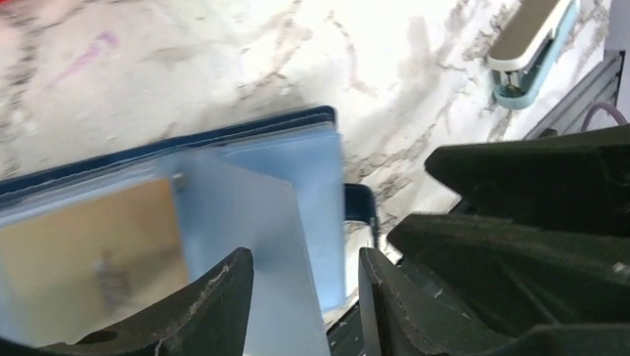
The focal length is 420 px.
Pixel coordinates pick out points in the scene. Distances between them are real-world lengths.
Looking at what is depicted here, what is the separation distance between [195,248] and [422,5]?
0.19 m

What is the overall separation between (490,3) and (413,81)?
0.10 meters

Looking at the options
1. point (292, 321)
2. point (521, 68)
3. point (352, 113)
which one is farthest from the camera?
point (521, 68)

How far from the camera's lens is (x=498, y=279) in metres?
0.13

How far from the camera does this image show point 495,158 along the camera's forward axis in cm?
16.2

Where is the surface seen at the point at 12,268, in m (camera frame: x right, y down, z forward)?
(-0.090, 0.027, 0.126)

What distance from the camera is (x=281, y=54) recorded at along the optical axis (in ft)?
0.62

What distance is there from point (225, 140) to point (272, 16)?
0.184 feet

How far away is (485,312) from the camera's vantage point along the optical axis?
0.14 meters

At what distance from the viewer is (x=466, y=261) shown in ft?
0.43

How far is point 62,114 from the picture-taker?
13.6 cm

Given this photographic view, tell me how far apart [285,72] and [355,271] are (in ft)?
0.44

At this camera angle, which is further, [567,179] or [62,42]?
[567,179]

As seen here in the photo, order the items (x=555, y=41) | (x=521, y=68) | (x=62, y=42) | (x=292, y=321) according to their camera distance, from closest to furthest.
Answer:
(x=62, y=42)
(x=292, y=321)
(x=521, y=68)
(x=555, y=41)

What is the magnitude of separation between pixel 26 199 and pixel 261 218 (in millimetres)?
72

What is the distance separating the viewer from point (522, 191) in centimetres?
16.4

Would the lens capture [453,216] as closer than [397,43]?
Yes

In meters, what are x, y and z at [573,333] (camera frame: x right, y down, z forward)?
(0.021, 0.013, 0.033)

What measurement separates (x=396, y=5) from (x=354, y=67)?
45 mm

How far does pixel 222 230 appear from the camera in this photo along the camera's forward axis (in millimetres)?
159

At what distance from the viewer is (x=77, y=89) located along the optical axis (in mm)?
138

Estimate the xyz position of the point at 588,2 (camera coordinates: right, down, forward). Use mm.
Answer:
(284, -182, 438)

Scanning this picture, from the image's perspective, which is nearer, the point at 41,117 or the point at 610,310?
the point at 610,310
